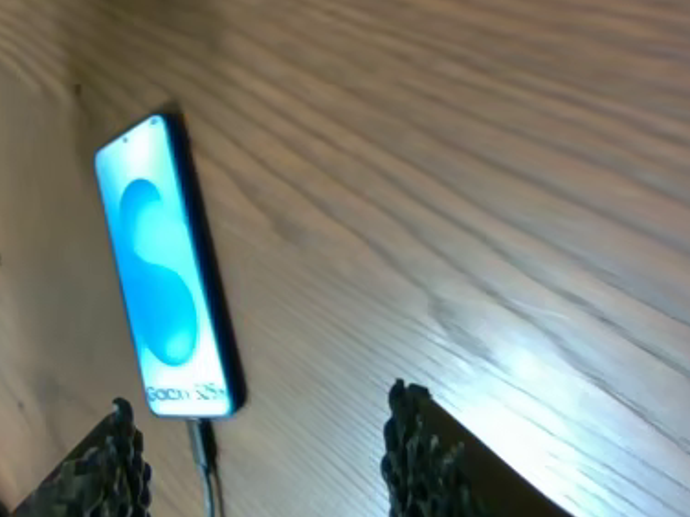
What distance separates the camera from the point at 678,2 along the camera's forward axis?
17.1cm

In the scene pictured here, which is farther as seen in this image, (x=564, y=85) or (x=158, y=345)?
(x=158, y=345)

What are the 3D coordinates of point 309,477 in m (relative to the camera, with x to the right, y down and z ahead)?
(-0.017, 0.099, 0.272)

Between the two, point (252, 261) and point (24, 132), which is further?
point (24, 132)

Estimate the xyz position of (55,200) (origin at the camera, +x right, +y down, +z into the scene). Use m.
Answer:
(-0.194, -0.039, 0.374)

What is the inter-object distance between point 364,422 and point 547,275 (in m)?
0.10

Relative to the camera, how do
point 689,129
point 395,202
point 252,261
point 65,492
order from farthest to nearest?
point 252,261 > point 395,202 > point 689,129 > point 65,492

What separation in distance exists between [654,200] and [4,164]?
1.363 feet

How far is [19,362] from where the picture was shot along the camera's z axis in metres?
0.44

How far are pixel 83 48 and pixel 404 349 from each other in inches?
10.19

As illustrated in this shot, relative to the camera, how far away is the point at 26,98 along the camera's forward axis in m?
0.38

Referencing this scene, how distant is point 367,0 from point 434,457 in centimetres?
18.8

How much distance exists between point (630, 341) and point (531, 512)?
0.461ft

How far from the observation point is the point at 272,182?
10.27 inches

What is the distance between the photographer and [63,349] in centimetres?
39.3

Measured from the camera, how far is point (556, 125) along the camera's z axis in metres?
0.19

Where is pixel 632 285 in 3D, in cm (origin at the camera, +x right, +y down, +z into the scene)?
(8.2, 0.7, 18.8)

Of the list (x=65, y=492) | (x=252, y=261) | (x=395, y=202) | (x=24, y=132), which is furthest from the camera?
(x=24, y=132)

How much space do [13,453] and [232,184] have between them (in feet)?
1.18

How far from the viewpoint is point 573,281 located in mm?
197

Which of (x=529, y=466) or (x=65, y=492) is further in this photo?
(x=529, y=466)

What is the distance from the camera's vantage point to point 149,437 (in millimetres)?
345

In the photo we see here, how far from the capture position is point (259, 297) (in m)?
0.28
